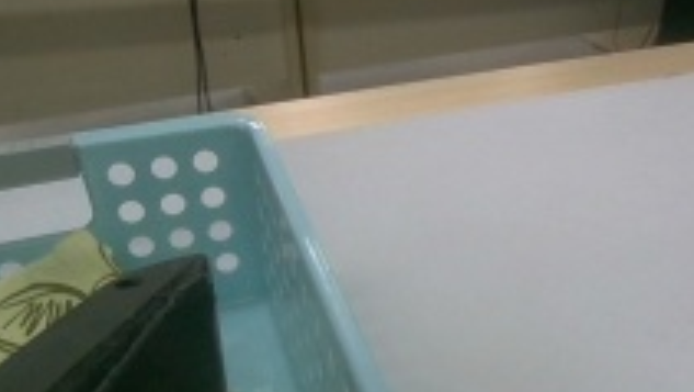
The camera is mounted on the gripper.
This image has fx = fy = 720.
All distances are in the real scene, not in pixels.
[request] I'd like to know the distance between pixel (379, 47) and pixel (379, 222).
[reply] 1.31 m
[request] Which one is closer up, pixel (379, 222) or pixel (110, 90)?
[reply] Pixel (379, 222)
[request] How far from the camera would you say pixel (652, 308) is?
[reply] 0.30 m
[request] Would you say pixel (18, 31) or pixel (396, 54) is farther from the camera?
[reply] Pixel (396, 54)
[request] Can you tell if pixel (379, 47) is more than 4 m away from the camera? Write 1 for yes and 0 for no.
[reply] 0
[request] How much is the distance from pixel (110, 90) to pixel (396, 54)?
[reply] 0.60 m
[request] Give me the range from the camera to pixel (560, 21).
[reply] 1.72 m
